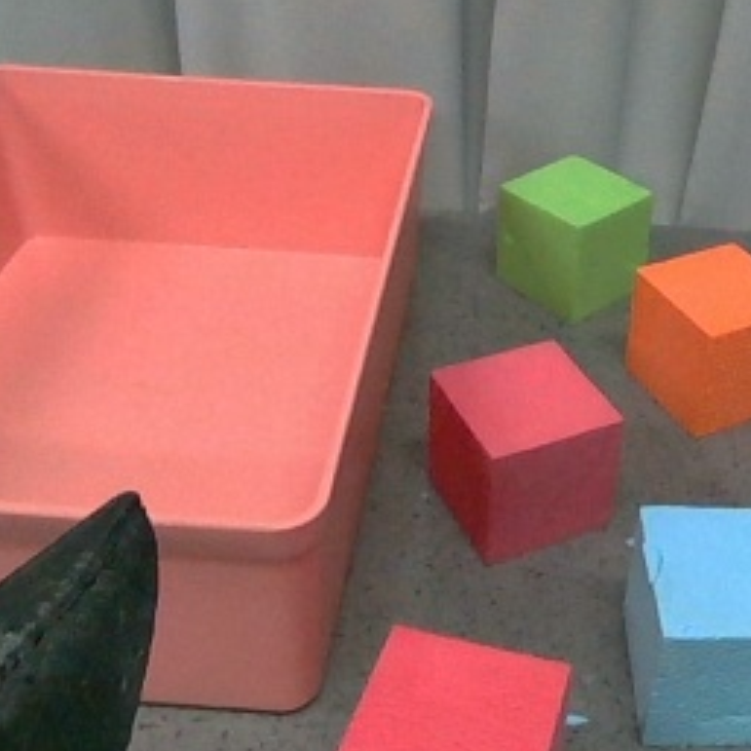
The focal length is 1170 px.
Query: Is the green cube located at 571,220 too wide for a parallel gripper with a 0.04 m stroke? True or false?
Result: True.
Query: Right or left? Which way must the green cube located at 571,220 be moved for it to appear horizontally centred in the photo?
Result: Left.
